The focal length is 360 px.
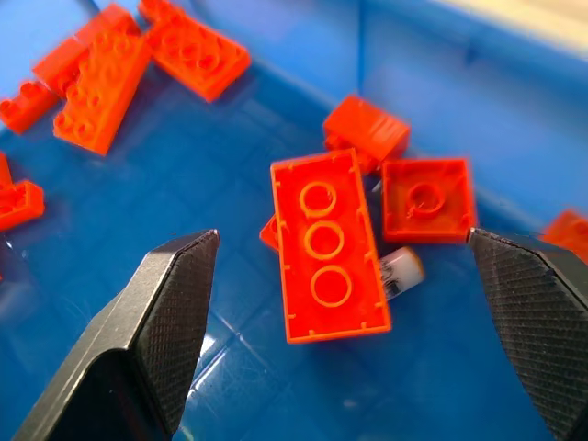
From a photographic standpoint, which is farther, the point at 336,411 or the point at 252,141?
the point at 252,141

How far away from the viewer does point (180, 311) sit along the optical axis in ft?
0.238

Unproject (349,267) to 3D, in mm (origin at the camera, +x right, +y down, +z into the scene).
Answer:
(20, 16, 123)

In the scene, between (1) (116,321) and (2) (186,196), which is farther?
(2) (186,196)

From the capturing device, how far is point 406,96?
0.163 metres

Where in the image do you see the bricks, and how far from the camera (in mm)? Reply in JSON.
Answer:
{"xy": [327, 243], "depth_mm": 129}

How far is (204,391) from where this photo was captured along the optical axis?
14.2 cm

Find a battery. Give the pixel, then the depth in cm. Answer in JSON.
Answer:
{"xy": [401, 271], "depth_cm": 13.3}

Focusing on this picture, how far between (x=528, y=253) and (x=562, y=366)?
23 mm

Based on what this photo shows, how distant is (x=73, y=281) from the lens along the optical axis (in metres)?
0.178

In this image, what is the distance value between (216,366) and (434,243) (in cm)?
10.0

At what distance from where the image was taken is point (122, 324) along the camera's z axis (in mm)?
61

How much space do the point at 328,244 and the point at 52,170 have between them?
0.570 ft

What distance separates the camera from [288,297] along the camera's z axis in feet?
0.405

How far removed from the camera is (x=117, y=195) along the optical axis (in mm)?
193

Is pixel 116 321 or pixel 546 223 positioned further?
pixel 546 223

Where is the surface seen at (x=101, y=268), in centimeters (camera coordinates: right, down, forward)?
(-9.3, 2.4, 17.7)

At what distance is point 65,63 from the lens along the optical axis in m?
0.210

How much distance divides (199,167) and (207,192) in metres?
0.016
